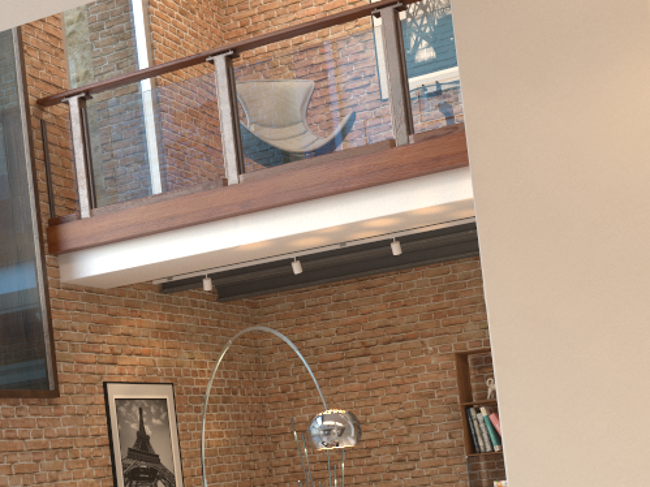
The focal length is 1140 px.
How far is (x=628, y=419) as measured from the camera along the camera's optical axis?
2.48 meters

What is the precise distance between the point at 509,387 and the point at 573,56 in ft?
2.48

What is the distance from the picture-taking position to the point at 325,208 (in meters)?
7.18

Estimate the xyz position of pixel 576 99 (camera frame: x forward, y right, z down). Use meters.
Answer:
(2.63, 0.56, -0.32)

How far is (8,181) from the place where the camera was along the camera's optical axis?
7.64m

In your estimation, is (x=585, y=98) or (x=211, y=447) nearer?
(x=585, y=98)

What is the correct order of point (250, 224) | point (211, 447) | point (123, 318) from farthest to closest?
point (211, 447) → point (123, 318) → point (250, 224)

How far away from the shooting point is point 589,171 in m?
2.59

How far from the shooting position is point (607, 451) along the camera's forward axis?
8.17 feet

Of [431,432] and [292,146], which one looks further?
[431,432]

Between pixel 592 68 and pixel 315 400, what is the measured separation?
781 cm

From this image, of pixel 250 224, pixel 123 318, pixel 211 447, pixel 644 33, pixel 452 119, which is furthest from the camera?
pixel 211 447

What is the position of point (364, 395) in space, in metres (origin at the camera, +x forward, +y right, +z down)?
(10.01, 0.35, 1.34)

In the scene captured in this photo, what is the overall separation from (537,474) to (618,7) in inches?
41.5

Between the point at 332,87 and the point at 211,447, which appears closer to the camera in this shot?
the point at 332,87

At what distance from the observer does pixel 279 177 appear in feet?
23.7

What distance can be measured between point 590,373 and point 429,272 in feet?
24.2

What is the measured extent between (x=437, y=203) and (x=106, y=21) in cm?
377

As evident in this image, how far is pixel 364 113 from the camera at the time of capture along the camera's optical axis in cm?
712

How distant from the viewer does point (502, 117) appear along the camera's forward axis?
2696 mm

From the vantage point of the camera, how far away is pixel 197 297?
9.63 metres

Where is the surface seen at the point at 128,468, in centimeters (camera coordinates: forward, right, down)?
(819, -145, 164)

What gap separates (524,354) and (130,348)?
20.7ft
